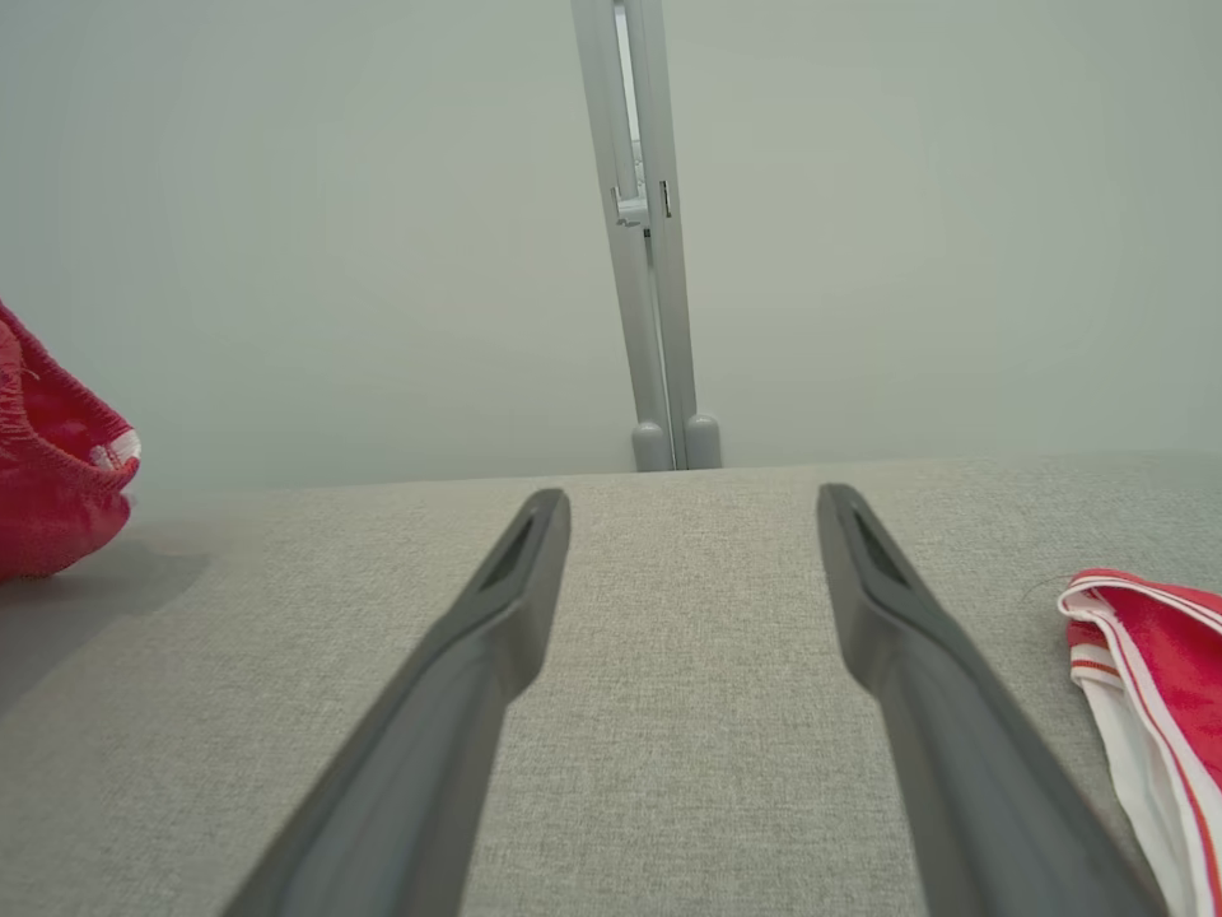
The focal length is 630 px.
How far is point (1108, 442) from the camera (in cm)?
69.8
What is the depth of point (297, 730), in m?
0.25
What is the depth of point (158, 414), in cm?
75.0
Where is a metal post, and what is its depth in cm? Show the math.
Location: (666, 252)
Edge pixels: (608, 239), (681, 229)
Apparent size = sqrt((681 - 608)^2 + (239 - 229)^2) = 74 px
Physical size ≈ 7.4 cm
Distance from the camera = focal length * physical size / apparent size = 630 * 7.4 / 74 = 63.0 cm
